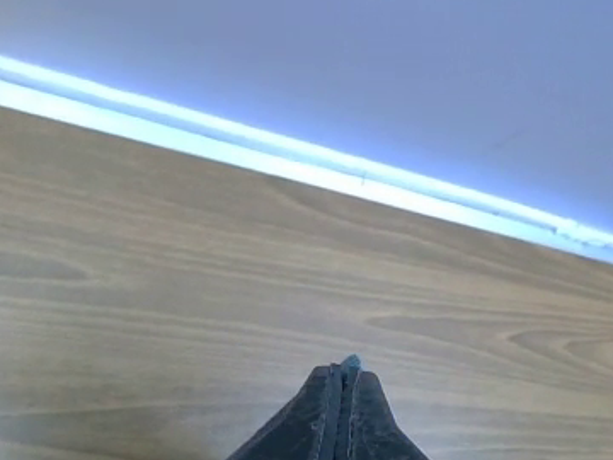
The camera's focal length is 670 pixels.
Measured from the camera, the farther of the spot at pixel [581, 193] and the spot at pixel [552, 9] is the spot at pixel [581, 193].
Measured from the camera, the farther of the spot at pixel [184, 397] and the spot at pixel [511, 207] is the spot at pixel [511, 207].
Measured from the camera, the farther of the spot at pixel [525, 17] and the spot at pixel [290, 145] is the spot at pixel [290, 145].
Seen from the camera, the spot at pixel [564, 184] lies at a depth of three hundred eighty-five millimetres.
